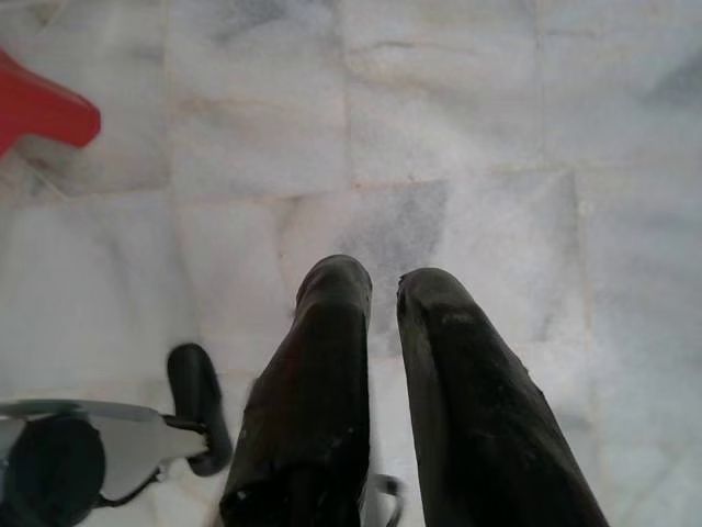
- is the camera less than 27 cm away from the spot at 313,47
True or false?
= False.
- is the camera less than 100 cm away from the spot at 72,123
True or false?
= True.
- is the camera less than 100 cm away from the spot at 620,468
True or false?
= True.
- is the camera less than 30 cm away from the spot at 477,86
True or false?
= False.
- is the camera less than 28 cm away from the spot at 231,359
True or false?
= False.
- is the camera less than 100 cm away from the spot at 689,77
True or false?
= True.
